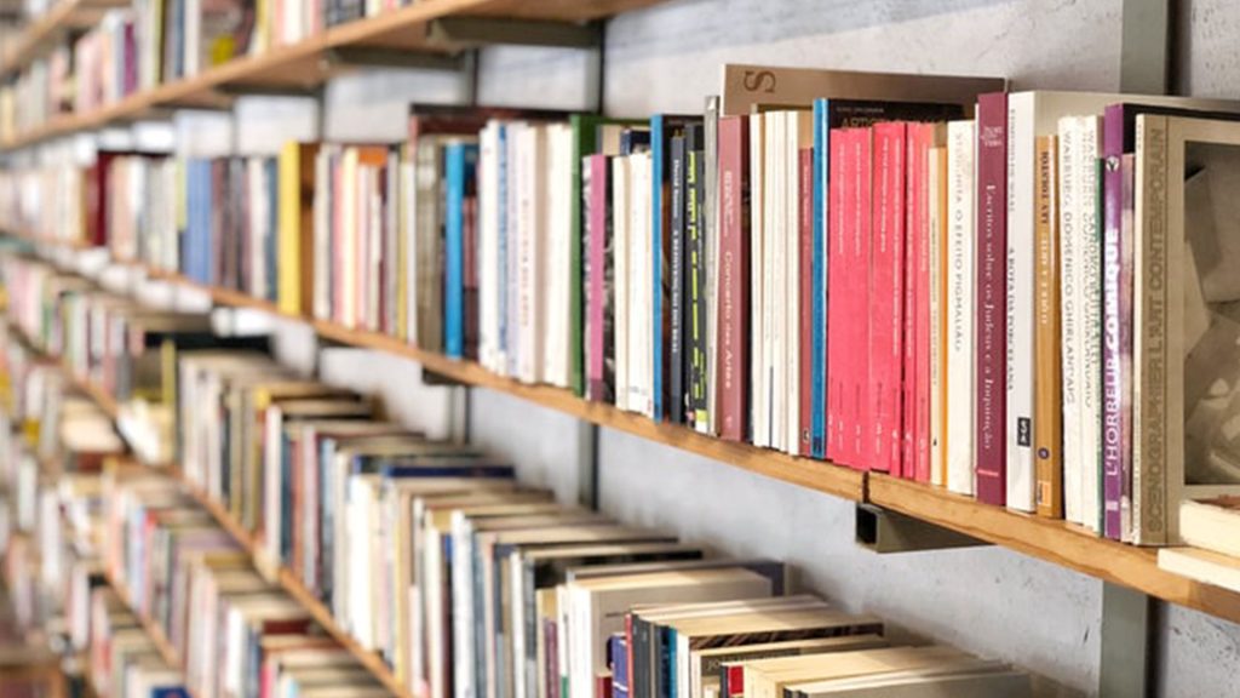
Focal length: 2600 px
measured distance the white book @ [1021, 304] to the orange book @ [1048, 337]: 0.03 m
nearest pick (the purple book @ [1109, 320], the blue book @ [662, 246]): The purple book
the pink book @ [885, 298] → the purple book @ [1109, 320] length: 0.21 m
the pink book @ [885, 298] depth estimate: 1.59 m
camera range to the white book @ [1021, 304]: 1.47 m
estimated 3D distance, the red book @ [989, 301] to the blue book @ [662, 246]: 0.40 m
